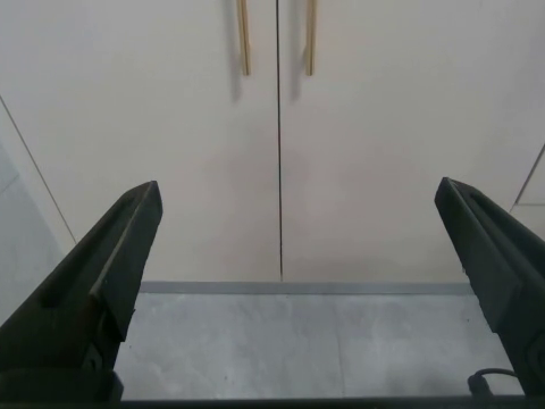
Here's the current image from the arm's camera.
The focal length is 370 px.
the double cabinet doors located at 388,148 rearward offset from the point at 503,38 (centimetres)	10.5
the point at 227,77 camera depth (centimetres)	50.6
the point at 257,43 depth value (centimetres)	47.8
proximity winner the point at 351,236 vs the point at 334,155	point at 334,155
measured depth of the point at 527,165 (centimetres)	58.2
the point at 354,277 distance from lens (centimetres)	76.8
